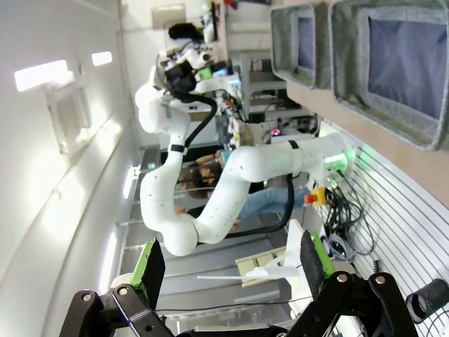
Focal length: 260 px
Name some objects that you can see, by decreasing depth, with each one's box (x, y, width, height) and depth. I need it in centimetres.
gray fabric storage bin: [271, 3, 59, 86]; 72.4 cm
gray fabric storage bin: [329, 0, 120, 150]; 38.1 cm

